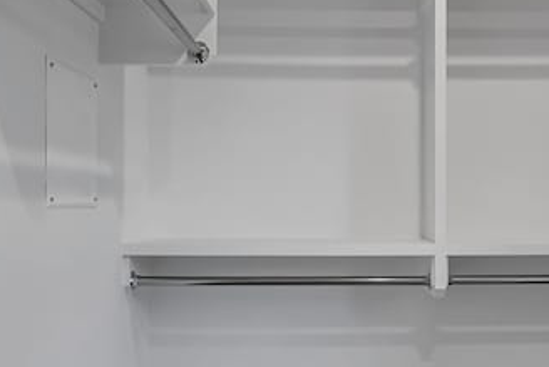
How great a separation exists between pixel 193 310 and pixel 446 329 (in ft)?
2.80

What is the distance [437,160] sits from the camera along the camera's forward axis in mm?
2106

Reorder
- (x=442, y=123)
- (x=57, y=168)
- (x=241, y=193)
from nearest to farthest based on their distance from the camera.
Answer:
1. (x=57, y=168)
2. (x=442, y=123)
3. (x=241, y=193)

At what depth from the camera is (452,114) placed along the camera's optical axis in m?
2.45

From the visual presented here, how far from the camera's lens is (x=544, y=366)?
2.42 metres

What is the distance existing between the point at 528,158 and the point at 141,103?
1.30 m

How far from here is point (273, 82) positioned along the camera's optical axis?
2.49 meters

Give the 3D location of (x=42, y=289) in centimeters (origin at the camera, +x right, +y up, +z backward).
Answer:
(-48, -22, -160)

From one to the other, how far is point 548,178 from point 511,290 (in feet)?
1.32

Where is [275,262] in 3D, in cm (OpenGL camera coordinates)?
(0, -26, -248)

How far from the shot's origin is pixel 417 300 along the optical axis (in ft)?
8.03

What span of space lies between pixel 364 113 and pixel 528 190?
62cm

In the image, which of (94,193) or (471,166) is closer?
(94,193)

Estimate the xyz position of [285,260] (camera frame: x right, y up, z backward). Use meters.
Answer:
(0.04, -0.26, -2.48)

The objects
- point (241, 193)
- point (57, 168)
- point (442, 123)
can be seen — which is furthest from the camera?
point (241, 193)

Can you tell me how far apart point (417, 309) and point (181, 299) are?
79 centimetres

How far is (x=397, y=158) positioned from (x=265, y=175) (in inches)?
17.6

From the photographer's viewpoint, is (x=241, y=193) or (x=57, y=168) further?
(x=241, y=193)

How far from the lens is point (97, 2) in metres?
1.89

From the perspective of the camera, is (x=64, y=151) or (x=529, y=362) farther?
(x=529, y=362)

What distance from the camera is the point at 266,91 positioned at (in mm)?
2491

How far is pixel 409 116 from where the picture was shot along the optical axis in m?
2.46

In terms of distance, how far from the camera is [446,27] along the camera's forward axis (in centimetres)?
226
